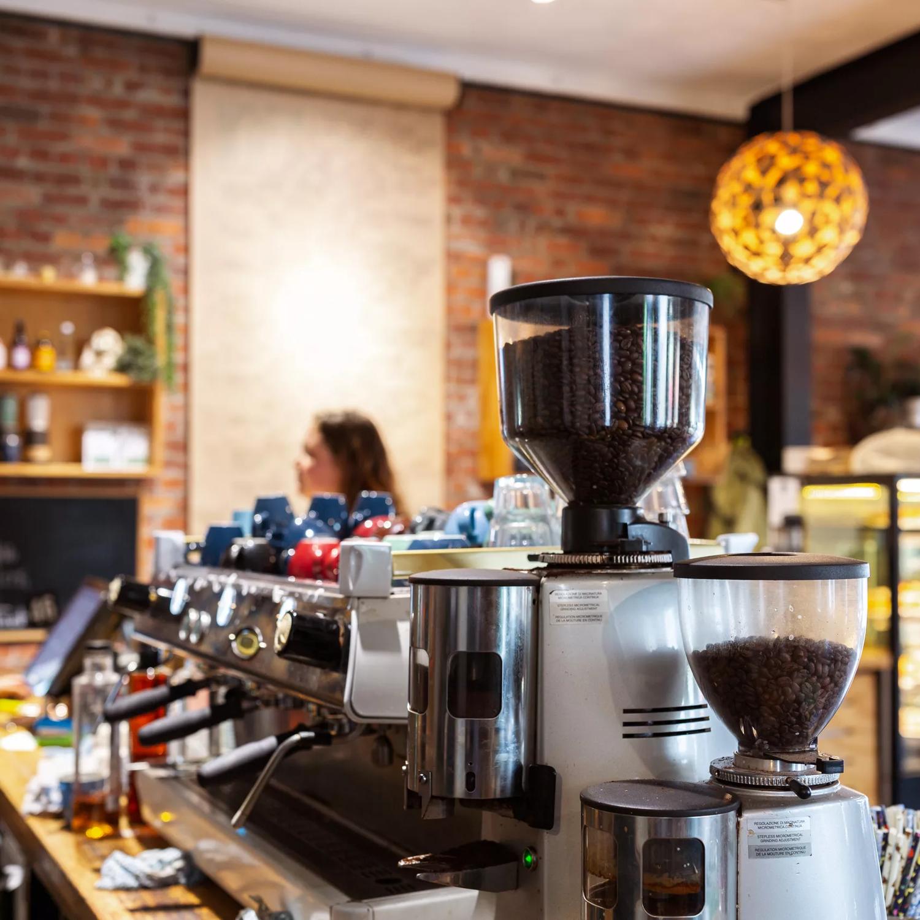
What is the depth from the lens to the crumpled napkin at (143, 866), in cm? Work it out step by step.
Edges: (96, 882), (203, 875)
Actual span across the line of sight ≈ 14.8 cm
Span in the image = √((203 − 96)² + (882 − 875)²) = 107 px
Focal length ≈ 1160 px
Distance from the camera = focal length × actual span / span in the image = 1160 × 14.8 / 107 = 160.4 cm
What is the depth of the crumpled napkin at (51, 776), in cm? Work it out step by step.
Edges: (59, 747), (38, 815)
Actual span across the line of sight ≈ 12.6 cm
Span in the image = √((59 − 38)² + (815 − 747)²) = 71 px
Distance from the camera = focal length × actual span / span in the image = 1160 × 12.6 / 71 = 205.9 cm
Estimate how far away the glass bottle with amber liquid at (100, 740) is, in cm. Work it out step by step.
Edges: (98, 641), (96, 838)
Actual span across the line of sight ≈ 33.5 cm
Span in the image = √((98 − 96)² + (838 − 641)²) = 197 px
Distance from the camera = focal length × actual span / span in the image = 1160 × 33.5 / 197 = 197.3 cm
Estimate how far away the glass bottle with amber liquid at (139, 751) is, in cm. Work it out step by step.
Edges: (144, 643), (140, 821)
Actual span across the line of sight ≈ 33.0 cm
Span in the image = √((144 − 140)² + (821 − 643)²) = 178 px
Distance from the camera = focal length × actual span / span in the image = 1160 × 33.0 / 178 = 215.1 cm
